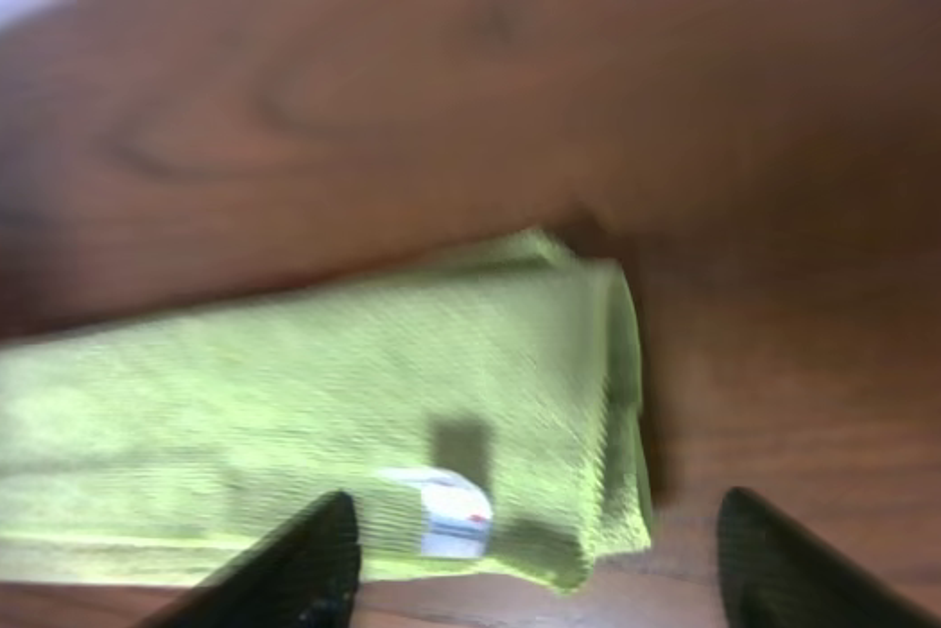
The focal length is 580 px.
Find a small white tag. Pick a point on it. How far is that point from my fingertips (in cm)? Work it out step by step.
Where the fingertips would meet: at (529, 534), depth ~ 9.5 cm
Small white tag: at (454, 501), depth ~ 18.8 cm
Ahead = object depth - fingertip depth = 18.8 - 9.5 = 9.3 cm
Right of the fingertips ~ -2.5 cm
Down from the fingertips ~ 2.4 cm
Distance = sqrt(ahead**2 + right**2 + down**2) = sqrt(9.3**2 + (-2.5)**2 + 2.4**2) = 9.9 cm
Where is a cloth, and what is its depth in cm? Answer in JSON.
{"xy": [164, 429], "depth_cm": 22.8}
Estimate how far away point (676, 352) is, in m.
0.19
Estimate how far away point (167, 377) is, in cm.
22.9
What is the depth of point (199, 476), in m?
0.22
